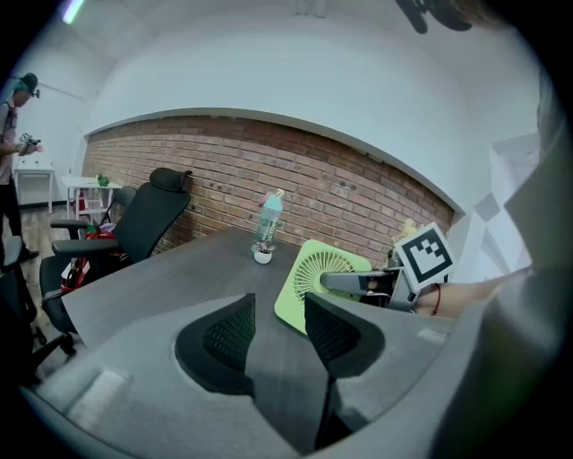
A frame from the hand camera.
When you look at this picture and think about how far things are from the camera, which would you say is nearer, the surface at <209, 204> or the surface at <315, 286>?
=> surface at <315, 286>
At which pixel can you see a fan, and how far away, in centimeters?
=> <318, 278>, 23.1 cm
